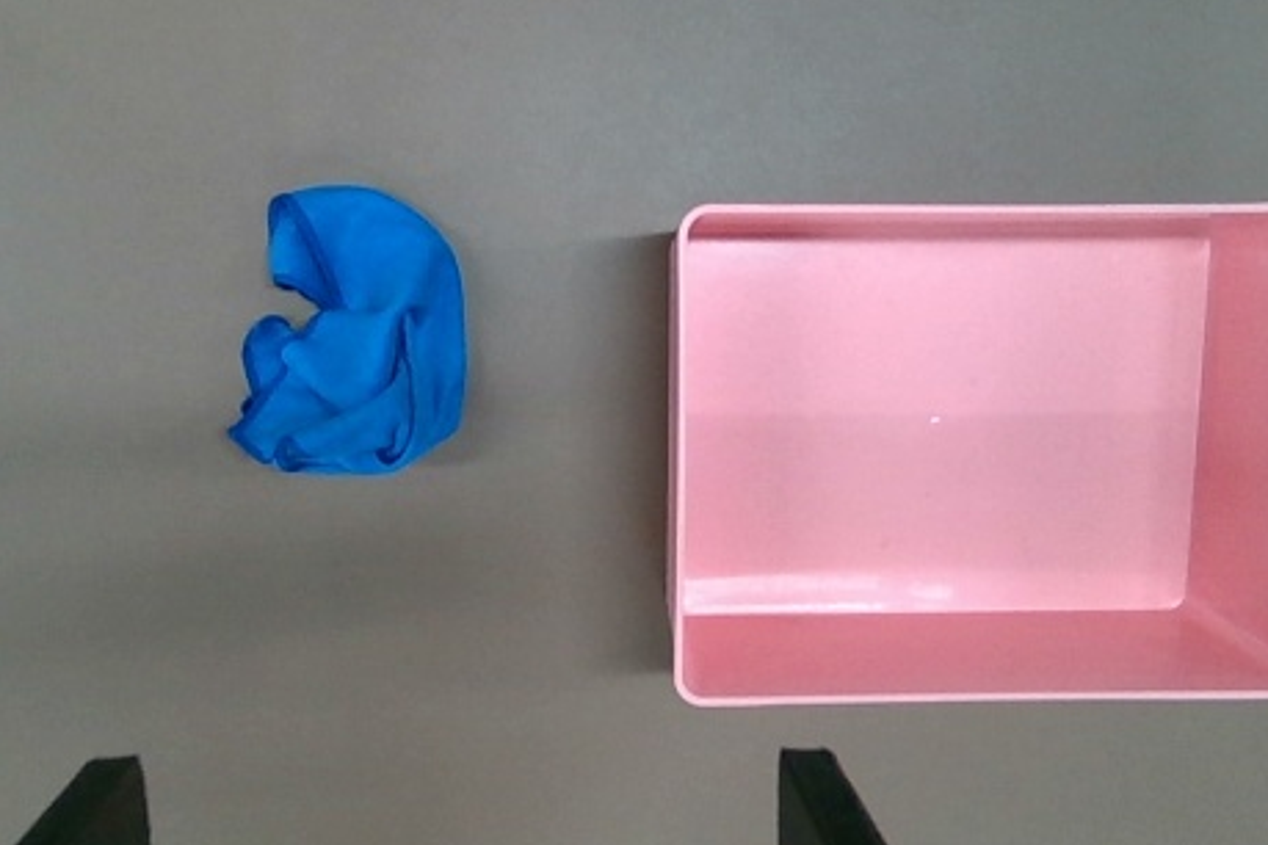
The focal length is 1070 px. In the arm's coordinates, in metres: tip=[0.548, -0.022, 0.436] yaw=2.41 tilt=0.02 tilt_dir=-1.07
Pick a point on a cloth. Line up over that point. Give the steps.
Cloth: at (357, 390)
Going straight down, the gripper lands at: (522, 401)
Offset right in the image ≈ -0.086 m
Offset up in the image ≈ 0.012 m
Image right, in the arm's axes = (cos(yaw), sin(yaw)) = (cos(2.41), sin(2.41)) = (-0.744, 0.668)
Image up, in the arm's axes = (-sin(yaw), cos(yaw)) = (-0.668, -0.744)
Move = offset right × image right + offset up × image up = -0.086 × (-0.744, 0.668) + 0.012 × (-0.668, -0.744) = (0.056, -0.066) m
New position = tip + move = (0.548, -0.022) + (0.056, -0.066) = (0.604, -0.088) m
Length of the move = √(0.056² + (-0.066)²) = 0.087 m
Lined up before moving (within 0.02 m)? 0.087 ≥ 0.02, so no
